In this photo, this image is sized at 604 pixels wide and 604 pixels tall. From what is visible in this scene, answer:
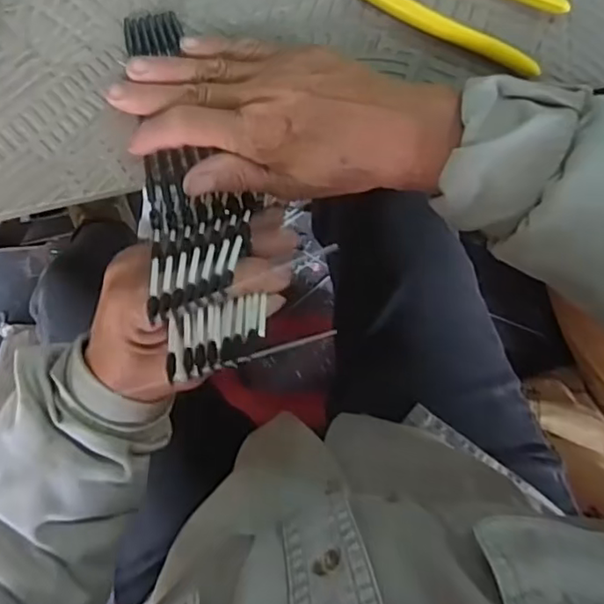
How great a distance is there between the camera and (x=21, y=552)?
312 millimetres

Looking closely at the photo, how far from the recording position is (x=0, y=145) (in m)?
0.289

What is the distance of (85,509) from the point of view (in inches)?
12.33

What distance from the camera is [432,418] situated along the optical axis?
1.742ft

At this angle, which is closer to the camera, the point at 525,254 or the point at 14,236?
the point at 525,254

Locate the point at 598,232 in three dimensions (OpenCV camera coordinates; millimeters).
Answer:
(118, -34, 266)

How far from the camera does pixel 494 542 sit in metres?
0.262

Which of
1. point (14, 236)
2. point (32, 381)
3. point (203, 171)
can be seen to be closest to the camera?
point (203, 171)

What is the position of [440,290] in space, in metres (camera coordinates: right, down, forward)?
(0.109, -0.020, 0.531)

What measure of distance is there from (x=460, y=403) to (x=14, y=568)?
350 mm

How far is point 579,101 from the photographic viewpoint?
275mm

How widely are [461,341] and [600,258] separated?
27.0 cm

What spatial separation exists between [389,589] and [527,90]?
215 mm

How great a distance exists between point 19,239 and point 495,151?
0.874m

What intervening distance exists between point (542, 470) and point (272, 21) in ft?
1.356

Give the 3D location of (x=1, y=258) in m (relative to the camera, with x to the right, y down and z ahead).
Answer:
(-0.569, -0.085, 1.050)

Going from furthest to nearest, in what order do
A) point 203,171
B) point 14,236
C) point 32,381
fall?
1. point 14,236
2. point 32,381
3. point 203,171

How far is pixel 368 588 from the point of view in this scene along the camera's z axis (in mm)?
255

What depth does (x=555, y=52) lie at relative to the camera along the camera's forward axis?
32.7 cm

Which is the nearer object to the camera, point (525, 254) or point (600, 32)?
point (525, 254)

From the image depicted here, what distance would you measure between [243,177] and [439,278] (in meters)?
0.285

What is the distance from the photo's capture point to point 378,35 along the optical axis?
31.1cm
